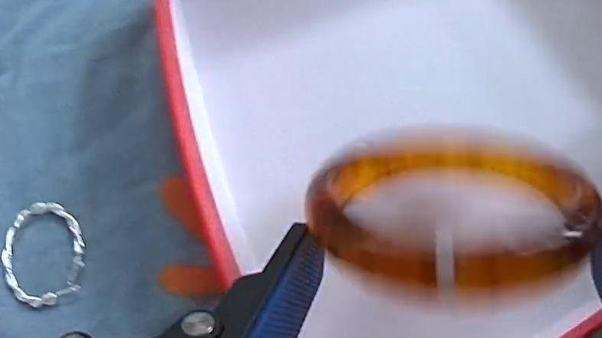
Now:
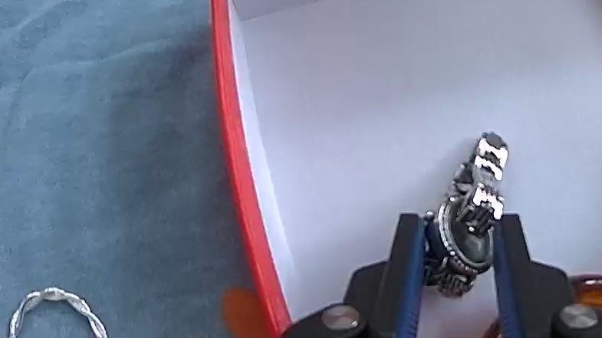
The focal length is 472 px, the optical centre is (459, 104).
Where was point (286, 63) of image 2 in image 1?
[212, 20]
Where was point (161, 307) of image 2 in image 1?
[121, 199]
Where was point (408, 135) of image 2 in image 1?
[302, 54]
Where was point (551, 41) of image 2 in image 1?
out of view
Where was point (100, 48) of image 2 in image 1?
[76, 33]
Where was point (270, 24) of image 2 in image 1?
out of view
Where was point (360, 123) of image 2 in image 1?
[267, 51]
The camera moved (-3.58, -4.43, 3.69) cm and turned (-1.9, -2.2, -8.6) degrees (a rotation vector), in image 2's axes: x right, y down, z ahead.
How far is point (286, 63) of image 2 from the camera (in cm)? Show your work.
In image 1: (212, 20)
Lens distortion: too large to triangulate
Estimated depth ≈ 14.8 cm
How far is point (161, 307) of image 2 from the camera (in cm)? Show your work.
In image 1: (121, 199)
Lens distortion: too large to triangulate
Estimated depth ≈ 10.1 cm
